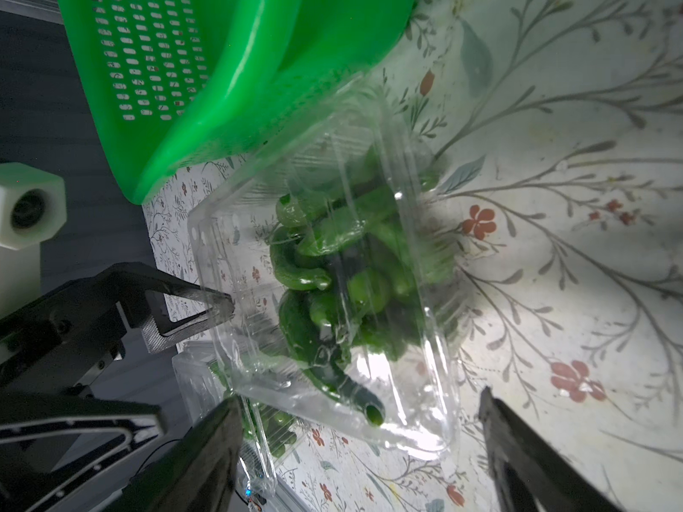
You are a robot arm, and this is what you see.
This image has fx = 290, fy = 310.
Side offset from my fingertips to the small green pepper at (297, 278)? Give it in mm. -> Roughly 38mm left.
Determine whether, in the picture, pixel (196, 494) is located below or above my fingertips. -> Pixel (196, 494) appears below the fingertips in the picture.
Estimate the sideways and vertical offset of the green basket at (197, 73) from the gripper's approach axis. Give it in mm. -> Move 149mm left and 105mm up.
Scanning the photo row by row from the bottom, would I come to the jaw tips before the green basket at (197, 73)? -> Yes.
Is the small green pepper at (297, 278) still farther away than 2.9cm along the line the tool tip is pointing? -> Yes
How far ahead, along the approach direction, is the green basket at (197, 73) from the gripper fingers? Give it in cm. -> Looks like 22.5cm.
